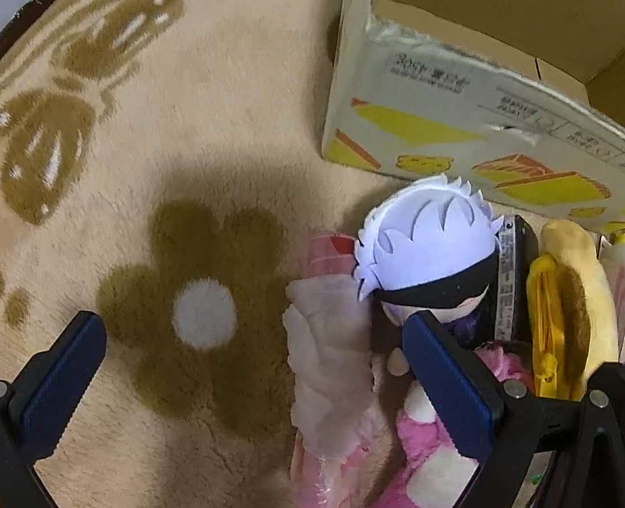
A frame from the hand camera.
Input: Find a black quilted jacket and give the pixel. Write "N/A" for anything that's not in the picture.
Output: N/A
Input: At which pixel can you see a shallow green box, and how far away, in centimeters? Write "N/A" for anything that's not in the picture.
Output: N/A
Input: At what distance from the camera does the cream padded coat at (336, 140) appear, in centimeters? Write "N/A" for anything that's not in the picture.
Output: N/A
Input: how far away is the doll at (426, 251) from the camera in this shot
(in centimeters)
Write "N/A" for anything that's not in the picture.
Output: 14.0
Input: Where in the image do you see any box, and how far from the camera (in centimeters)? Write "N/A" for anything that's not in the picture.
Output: (488, 80), 8.8 cm
